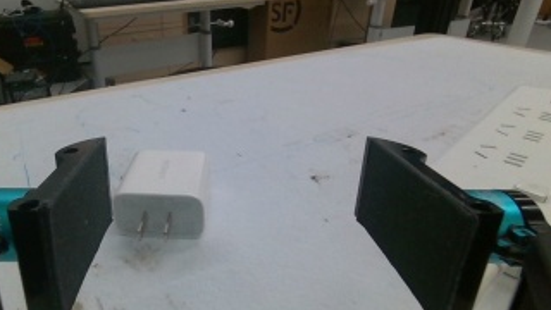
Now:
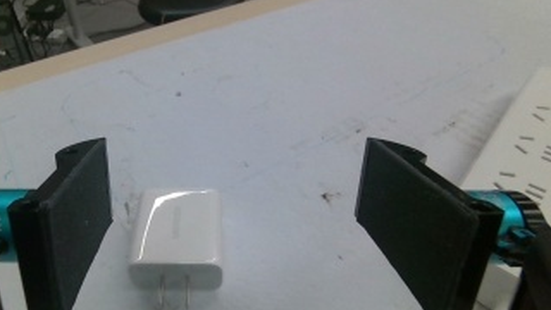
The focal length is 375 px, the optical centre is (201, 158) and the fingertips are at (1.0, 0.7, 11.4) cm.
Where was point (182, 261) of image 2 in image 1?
[165, 193]
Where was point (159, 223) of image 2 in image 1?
[147, 168]
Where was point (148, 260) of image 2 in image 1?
[132, 192]
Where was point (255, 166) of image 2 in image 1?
[248, 156]
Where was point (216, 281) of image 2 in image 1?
[198, 224]
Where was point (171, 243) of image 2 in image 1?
[156, 181]
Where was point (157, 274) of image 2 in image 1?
[140, 211]
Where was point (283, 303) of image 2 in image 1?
[265, 251]
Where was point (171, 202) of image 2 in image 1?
[161, 155]
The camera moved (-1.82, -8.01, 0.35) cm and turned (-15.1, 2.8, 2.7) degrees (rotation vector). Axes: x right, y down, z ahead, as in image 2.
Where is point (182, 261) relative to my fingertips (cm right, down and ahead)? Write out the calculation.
In image 1: (165, 193)
Lens distortion: small
Corrected for the turn = (165, 193) rotated by (15.1, -2.8, -2.7) degrees = (145, 96)
Disparity in y = 96 - 261 = -165 px
Pixels from centre = 96 - 158 = -62 px
Depth = (focal length * move down - pixels from centre * move ahead) / disparity = (375 * (-8.01) - (-62) * 0.35) / (-165) = (-3003.75 - (-21.7)) / (-165) = -2982.05 / (-165) = 18.1 cm
Right of the camera = (x - centre x) * depth / focal length = (182 - 201) * 18.1 / 375 = -0.9 cm
Down from the camera = (y - centre y) * depth / focal length = (261 - 158) * 18.1 / 375 = 5.0 cm
Offset = (right, down, depth) - fingertips = (-0.9, 5.0, 18.1) - (1.0, 0.7, 11.4) = (-1.9, 4.3, 6.7) cm
Between the fingers? no
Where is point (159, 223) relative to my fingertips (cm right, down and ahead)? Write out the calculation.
In image 1: (147, 168)
Lens distortion: small
Corrected for the turn = (147, 168) rotated by (15.1, -2.8, -2.7) degrees = (124, 70)
Disparity in y = 70 - 223 = -153 px
Pixels from centre = 70 - 158 = -88 px
Depth = (focal length * move down - pixels from centre * move ahead) / disparity = (375 * (-8.01) - (-88) * 0.35) / (-153) = (-3003.75 - (-30.8)) / (-153) = -2972.95 / (-153) = 19.4 cm
Right of the camera = (x - centre x) * depth / focal length = (159 - 201) * 19.4 / 375 = -2.2 cm
Down from the camera = (y - centre y) * depth / focal length = (223 - 158) * 19.4 / 375 = 3.4 cm
Offset = (right, down, depth) - fingertips = (-2.2, 3.4, 19.4) - (1.0, 0.7, 11.4) = (-3.2, 2.7, 8.0) cm
Between the fingers? no
